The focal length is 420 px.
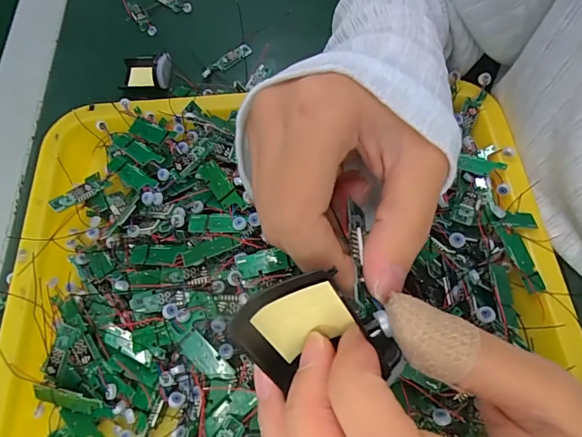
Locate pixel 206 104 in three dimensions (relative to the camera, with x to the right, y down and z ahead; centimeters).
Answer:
(-6.3, -8.5, 30.2)

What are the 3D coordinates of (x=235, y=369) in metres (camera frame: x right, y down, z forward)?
(-0.031, 0.081, 0.229)

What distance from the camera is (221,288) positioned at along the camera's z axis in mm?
241

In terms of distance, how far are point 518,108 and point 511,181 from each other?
47mm

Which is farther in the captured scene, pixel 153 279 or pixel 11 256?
pixel 11 256

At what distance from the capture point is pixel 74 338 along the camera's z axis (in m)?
0.245

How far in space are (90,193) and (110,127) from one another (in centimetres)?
5.5

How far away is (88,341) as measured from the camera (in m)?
0.245

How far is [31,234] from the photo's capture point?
259 mm

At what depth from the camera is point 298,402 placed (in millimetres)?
112

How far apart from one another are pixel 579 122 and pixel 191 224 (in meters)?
0.228

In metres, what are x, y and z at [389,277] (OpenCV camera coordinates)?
(0.030, 0.018, 0.130)

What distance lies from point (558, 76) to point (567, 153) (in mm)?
45

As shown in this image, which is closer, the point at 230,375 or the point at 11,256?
the point at 230,375

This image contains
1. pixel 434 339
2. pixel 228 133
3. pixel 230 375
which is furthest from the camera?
pixel 228 133

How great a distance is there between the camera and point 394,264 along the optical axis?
0.431 feet

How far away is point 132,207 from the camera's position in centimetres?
26.7

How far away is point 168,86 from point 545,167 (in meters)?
0.286

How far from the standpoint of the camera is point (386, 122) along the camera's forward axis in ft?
0.447

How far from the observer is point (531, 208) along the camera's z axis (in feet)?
0.870

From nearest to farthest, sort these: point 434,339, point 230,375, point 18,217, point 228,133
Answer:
point 434,339
point 230,375
point 228,133
point 18,217

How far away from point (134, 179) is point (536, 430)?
24.6 centimetres

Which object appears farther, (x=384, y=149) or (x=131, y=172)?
(x=131, y=172)
